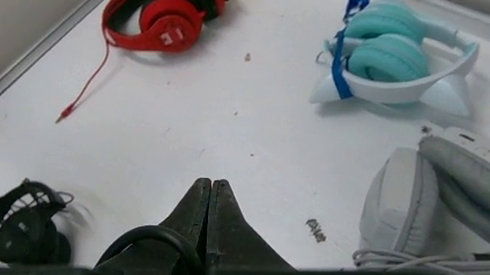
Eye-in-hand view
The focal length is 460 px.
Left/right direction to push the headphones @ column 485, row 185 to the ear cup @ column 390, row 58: left.
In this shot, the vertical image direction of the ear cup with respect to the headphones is up.
